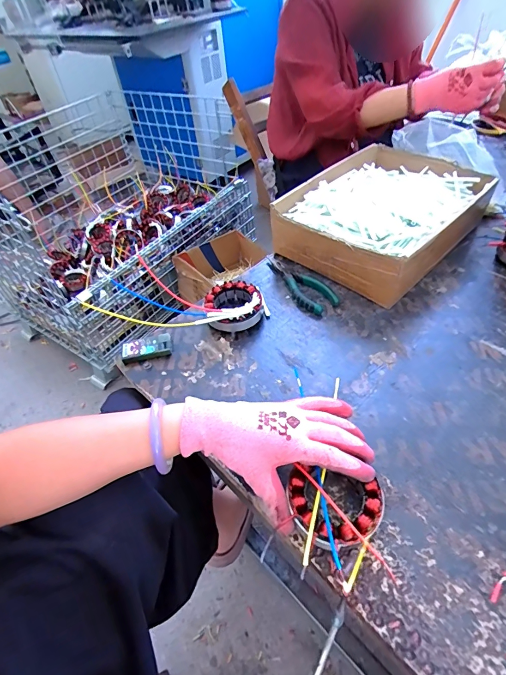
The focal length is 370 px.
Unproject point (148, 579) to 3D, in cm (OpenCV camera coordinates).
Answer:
(-10.9, 25.3, 38.2)

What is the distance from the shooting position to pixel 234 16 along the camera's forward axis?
5.082 feet

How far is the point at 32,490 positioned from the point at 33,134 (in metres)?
1.973

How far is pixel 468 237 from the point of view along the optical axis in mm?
647

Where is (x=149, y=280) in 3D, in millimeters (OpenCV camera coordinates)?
(-319, -176, 1131)

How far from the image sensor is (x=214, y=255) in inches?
48.71

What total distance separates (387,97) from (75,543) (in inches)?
34.47

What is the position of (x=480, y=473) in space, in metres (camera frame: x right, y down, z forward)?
(0.229, 0.137, 0.369)

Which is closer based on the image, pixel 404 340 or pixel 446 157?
pixel 404 340

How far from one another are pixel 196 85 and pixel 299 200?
1448 millimetres

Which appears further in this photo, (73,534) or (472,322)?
(472,322)

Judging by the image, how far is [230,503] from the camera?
65.9 centimetres

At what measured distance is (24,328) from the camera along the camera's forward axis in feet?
4.705

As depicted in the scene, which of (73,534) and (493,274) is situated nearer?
(73,534)

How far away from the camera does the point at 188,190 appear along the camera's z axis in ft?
4.776

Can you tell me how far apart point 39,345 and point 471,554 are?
56.35 inches

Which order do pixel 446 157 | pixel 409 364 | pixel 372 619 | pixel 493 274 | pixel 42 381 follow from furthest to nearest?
pixel 42 381
pixel 446 157
pixel 493 274
pixel 409 364
pixel 372 619

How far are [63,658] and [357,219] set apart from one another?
0.600 metres

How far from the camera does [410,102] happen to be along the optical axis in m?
0.727

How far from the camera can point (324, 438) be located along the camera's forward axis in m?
0.338

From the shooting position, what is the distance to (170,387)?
18.55 inches

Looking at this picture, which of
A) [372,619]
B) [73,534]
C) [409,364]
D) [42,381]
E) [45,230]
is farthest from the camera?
[45,230]

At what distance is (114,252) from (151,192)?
0.419 m
